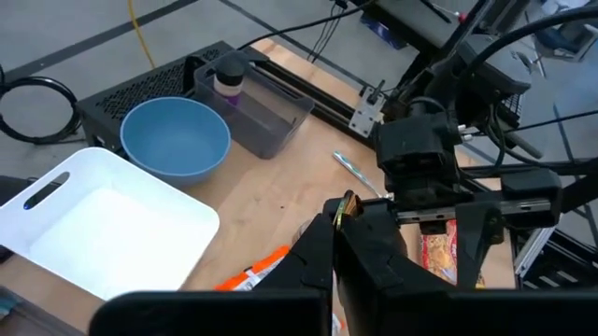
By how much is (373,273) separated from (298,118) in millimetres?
528

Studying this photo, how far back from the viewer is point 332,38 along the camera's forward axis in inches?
106.14

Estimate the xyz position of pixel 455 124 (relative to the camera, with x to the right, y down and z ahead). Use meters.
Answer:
(0.113, -0.034, 0.220)

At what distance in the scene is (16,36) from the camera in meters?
1.565

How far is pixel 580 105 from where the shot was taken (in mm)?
3142

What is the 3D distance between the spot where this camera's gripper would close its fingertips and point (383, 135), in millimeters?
147

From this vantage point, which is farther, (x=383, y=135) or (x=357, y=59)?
(x=357, y=59)

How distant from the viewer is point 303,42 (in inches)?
97.65

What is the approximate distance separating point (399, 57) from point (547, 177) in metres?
3.026

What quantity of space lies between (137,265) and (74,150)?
1.248 meters

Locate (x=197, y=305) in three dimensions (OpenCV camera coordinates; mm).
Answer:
(-12, 16, 35)

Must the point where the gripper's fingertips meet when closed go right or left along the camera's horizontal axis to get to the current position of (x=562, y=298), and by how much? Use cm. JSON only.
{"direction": "right", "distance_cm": 2.0}

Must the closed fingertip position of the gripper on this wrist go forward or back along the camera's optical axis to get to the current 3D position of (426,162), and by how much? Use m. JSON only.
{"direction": "forward", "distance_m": 0.122}

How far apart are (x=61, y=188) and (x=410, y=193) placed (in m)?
0.394

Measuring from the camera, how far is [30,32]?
5.298ft

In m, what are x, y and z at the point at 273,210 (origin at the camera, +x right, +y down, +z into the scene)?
(-0.046, 0.065, 0.501)

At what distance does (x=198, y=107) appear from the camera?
48.3cm

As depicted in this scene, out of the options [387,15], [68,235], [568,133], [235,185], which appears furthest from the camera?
[568,133]

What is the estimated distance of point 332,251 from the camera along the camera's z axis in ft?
0.250

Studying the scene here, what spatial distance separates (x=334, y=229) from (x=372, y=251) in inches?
0.73

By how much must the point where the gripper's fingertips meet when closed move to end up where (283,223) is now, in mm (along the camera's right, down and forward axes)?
(-39, 66, 384)

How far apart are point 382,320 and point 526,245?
0.730 meters

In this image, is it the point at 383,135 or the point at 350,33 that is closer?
the point at 383,135

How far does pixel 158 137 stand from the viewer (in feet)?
1.546

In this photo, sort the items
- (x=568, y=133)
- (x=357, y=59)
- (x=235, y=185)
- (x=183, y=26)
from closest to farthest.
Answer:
(x=235, y=185)
(x=183, y=26)
(x=357, y=59)
(x=568, y=133)

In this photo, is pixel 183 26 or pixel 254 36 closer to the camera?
pixel 183 26

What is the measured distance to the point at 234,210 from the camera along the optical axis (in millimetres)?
477
